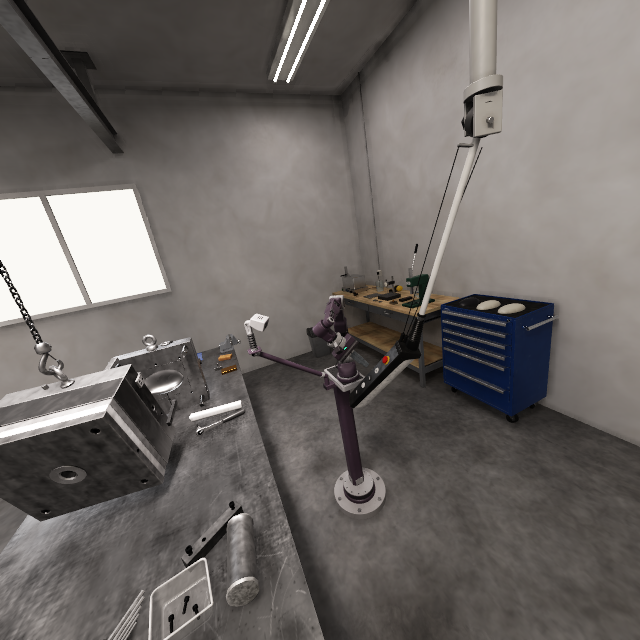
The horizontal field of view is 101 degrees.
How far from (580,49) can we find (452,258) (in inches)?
62.17

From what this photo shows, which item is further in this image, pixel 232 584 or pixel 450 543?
pixel 450 543

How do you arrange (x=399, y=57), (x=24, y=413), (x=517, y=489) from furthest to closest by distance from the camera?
(x=399, y=57) > (x=517, y=489) > (x=24, y=413)

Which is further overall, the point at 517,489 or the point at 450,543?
the point at 517,489

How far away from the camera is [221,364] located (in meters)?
2.213

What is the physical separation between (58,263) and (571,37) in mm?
4849

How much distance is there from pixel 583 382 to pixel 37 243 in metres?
5.380

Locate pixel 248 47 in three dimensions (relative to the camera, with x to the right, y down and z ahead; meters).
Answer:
(-0.718, -2.738, 2.628)

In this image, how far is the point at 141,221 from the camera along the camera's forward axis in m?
3.189

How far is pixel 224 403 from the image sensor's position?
5.427 feet

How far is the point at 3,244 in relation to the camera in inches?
109.07

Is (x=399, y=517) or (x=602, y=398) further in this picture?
(x=602, y=398)

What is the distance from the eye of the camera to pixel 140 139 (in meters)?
3.042

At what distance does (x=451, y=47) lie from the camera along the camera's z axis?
2265 mm

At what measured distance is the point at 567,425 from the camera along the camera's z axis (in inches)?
82.86

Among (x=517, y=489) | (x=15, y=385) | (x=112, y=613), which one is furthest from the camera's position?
(x=15, y=385)

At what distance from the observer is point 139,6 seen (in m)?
2.034

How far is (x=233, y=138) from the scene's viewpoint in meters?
3.400

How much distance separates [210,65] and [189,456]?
12.225 feet

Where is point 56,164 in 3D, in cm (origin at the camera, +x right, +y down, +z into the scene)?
(-283.5, -167.3, 281.4)

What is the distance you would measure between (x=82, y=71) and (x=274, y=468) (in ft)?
13.053

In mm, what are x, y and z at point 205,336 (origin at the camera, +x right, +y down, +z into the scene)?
(-1641, 236, 3749)

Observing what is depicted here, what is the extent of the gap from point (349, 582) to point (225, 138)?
4437mm
